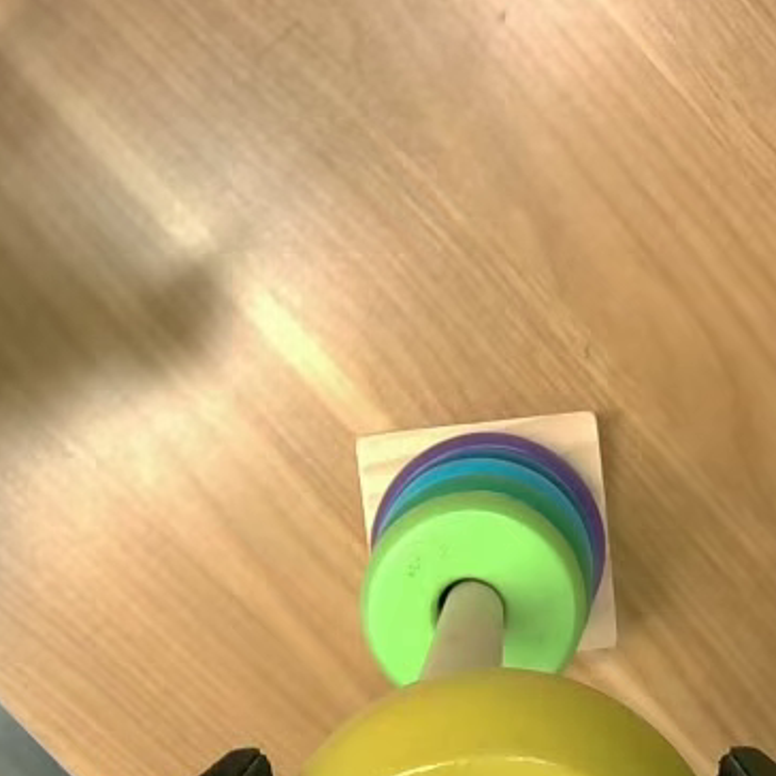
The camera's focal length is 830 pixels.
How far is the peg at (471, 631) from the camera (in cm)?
15.9
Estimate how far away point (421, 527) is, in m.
0.187
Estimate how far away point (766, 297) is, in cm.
29.7
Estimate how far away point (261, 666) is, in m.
0.314
